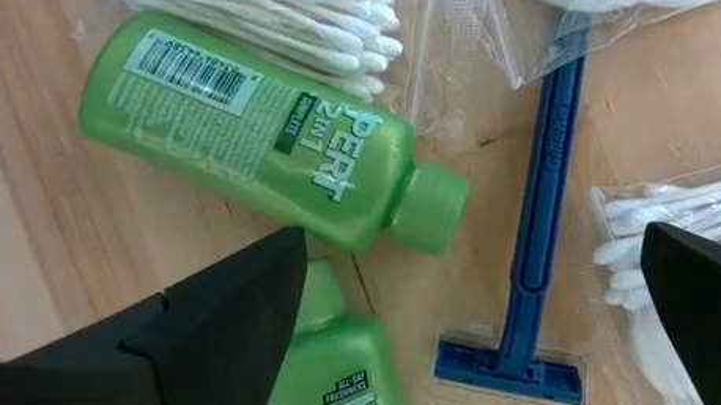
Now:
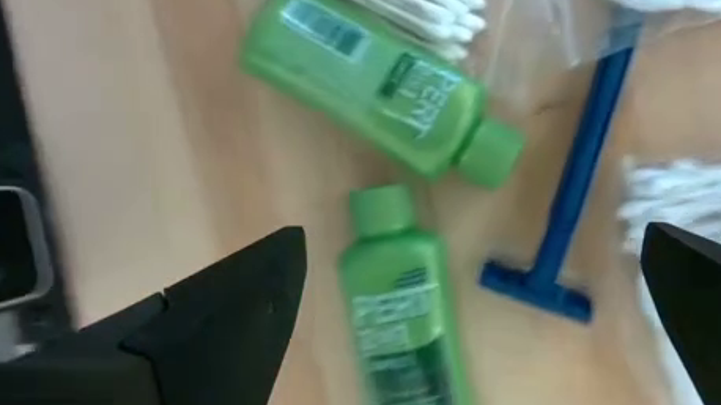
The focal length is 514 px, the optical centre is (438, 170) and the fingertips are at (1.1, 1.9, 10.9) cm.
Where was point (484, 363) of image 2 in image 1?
out of view
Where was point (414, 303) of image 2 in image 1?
out of view
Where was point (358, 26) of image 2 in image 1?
[236, 64]
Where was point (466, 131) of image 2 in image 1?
[395, 184]
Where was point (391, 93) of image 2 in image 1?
[289, 146]
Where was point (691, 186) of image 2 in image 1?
[677, 213]
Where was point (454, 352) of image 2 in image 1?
out of view
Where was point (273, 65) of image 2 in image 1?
[125, 126]
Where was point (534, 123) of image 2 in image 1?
[478, 161]
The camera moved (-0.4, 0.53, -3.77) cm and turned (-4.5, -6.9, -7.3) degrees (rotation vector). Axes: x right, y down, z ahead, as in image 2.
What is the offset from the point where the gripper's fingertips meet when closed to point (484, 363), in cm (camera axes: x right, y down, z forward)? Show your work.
Match in image 1: out of view, so can't triangulate
Depth by eye ≈ 18.6 cm
Right of the camera = (x - centre x) × depth / focal length = (484 - 438) × 18.6 / 514 = 1.7 cm
Down from the camera = (y - centre y) × depth / focal length = (363 - 170) × 18.6 / 514 = 7.0 cm
From the fingertips = (right, down, depth) - fingertips = (1.7, 7.0, 18.6) - (1.1, 1.9, 10.9) = (0.6, 5.1, 7.7) cm
If I closed now, would that point be between the fingertips? no
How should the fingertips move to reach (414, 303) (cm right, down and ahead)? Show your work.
Match in image 1: out of view, so can't triangulate
Depth by eye ≈ 16.2 cm
Right of the camera = (x - centre x) × depth / focal length = (414 - 438) × 16.2 / 514 = -0.8 cm
Down from the camera = (y - centre y) × depth / focal length = (303 - 170) × 16.2 / 514 = 4.2 cm
From the fingertips = (right, down, depth) - fingertips = (-0.8, 4.2, 16.2) - (1.1, 1.9, 10.9) = (-1.9, 2.3, 5.3) cm
If I closed now, would that point be between the fingertips? no
